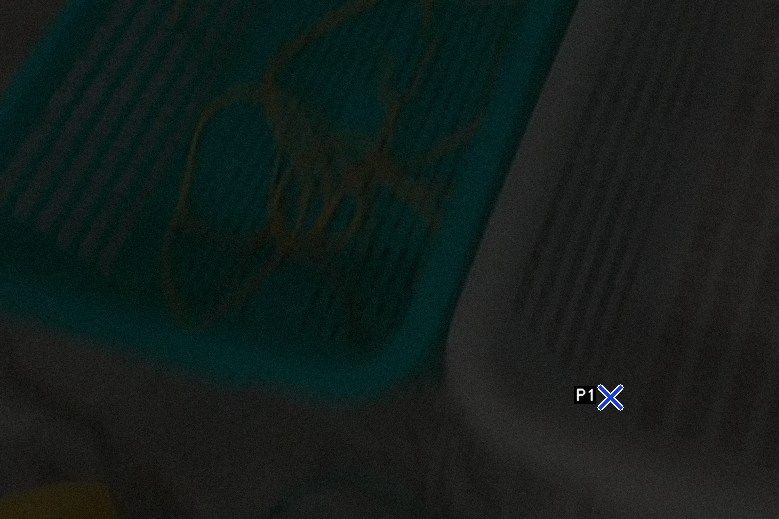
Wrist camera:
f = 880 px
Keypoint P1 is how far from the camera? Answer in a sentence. It's about 352 mm away.
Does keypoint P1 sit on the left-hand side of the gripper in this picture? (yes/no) no
